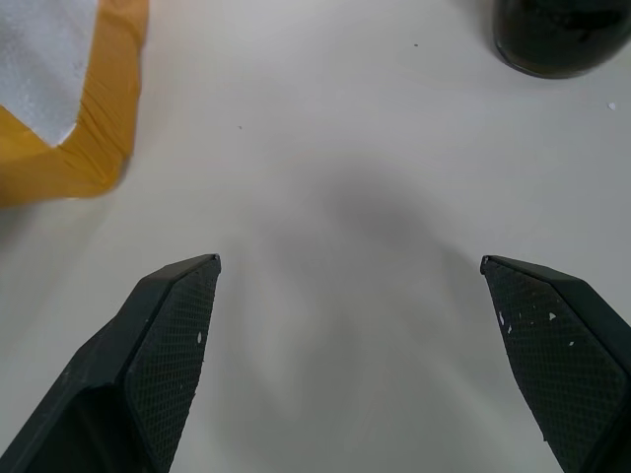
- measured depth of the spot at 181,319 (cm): 8
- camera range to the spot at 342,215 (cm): 14
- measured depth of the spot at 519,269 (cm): 9
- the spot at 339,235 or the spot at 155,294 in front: spot at 155,294
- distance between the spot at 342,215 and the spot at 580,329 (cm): 9
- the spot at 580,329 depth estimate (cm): 7
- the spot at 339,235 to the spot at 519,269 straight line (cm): 6
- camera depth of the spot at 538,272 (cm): 8
